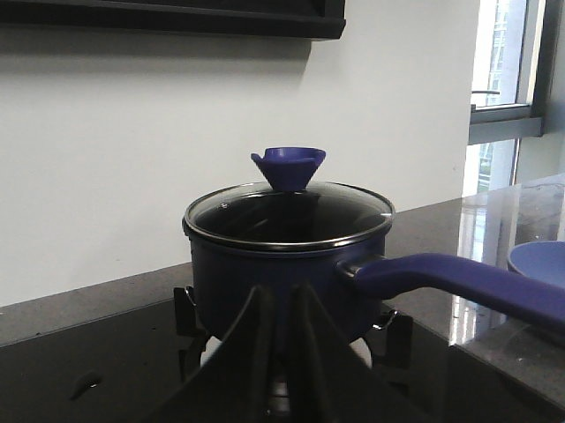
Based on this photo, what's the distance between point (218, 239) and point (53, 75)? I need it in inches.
Close to 12.4 inches.

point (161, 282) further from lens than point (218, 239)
Yes

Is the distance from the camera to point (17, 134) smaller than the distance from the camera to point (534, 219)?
Yes

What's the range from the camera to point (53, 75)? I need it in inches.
Around 18.8 inches.

